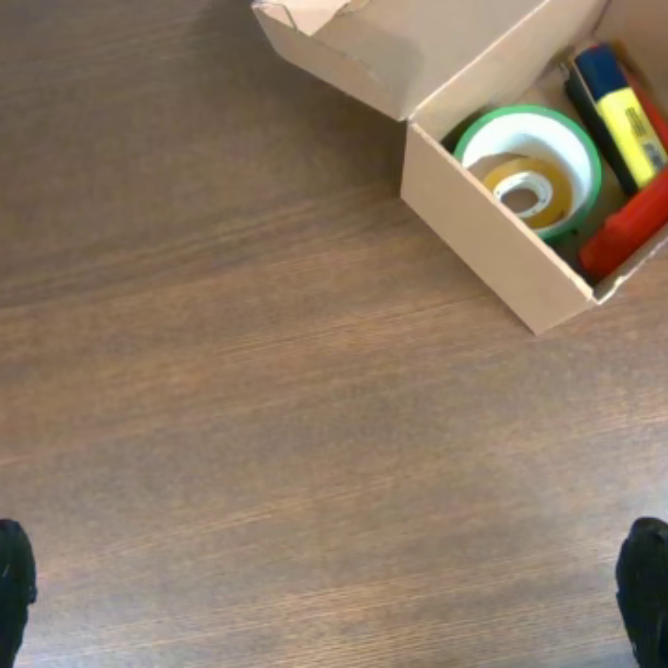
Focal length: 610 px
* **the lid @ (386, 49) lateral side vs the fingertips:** right
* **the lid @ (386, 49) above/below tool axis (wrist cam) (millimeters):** up by 68
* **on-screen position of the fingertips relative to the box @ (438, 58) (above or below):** below
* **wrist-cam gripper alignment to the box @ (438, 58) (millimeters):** right by 58 and up by 64
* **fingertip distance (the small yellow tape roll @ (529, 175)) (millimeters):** 361
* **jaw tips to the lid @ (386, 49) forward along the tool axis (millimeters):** 308
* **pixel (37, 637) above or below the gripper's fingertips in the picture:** below
